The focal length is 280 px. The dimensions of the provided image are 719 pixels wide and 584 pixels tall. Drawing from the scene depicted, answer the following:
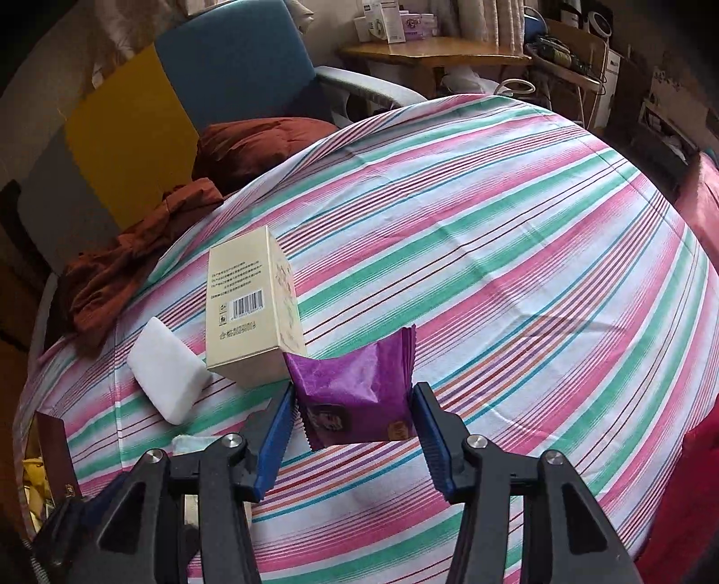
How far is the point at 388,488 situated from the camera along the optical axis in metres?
0.138

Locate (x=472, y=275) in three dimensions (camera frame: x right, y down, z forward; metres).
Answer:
(0.087, -0.028, 0.189)

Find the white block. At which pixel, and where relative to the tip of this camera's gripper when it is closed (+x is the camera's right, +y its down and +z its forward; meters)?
(169, 375), offset (-0.148, 0.013, 0.052)

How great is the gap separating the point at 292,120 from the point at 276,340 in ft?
1.559

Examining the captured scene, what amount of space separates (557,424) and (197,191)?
1.264 ft

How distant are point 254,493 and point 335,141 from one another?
1.078ft

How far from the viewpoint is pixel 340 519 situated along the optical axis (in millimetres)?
133

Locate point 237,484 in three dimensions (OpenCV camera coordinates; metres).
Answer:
(-0.032, 0.046, 0.060)

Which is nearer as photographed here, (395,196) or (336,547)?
(336,547)

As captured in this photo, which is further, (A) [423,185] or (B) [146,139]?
(B) [146,139]

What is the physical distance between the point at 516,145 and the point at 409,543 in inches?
15.80

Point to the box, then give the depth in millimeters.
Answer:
(252, 315), 150 millimeters

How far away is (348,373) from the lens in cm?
11.0

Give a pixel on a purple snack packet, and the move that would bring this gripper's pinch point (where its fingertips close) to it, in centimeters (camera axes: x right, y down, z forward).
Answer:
(355, 391), offset (0.0, -0.6, -2.5)

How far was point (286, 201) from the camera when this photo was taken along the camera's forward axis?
0.265 m

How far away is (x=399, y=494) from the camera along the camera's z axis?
0.440 feet

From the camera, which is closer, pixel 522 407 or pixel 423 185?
pixel 522 407

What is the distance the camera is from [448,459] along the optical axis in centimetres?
6.9

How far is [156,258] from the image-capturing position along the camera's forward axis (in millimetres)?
250

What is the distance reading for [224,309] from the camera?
15.7cm
